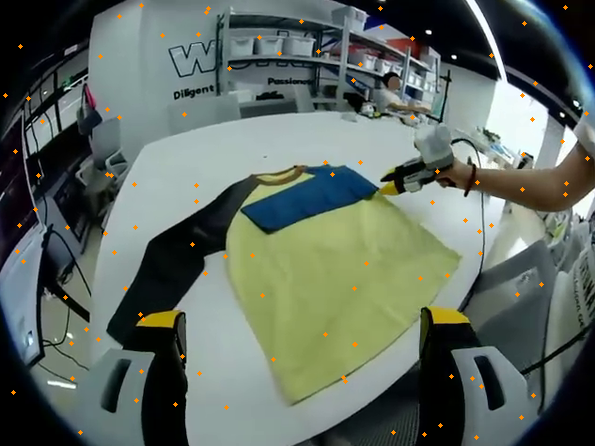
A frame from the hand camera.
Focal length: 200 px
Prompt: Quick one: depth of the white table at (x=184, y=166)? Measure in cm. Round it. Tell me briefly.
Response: The white table at (x=184, y=166) sits about 53 cm away.

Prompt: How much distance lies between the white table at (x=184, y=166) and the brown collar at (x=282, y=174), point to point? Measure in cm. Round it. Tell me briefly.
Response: ~32 cm

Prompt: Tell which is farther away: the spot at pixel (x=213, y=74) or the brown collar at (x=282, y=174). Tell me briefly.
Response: Looks like the spot at pixel (x=213, y=74).

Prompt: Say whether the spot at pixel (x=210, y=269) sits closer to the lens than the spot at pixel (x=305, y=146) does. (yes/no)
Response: Yes.

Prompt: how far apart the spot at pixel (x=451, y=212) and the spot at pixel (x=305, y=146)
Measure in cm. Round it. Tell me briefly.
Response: They're about 50 cm apart.

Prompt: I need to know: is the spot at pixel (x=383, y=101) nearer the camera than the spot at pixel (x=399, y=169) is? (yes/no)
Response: No.

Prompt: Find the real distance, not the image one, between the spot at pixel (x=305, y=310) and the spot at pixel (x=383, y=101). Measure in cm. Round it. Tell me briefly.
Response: About 264 cm.

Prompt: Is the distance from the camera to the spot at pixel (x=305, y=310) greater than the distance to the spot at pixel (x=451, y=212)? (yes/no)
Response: No.

